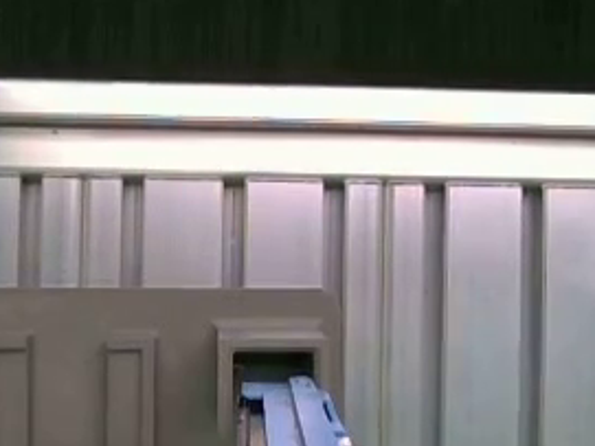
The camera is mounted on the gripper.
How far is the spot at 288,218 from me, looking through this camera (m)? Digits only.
0.34
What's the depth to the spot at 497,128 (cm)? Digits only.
35
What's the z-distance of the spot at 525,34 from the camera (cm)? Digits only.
119
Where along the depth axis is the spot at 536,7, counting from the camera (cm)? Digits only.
120
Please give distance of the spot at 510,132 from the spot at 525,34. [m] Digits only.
0.90
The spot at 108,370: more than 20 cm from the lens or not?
Yes.
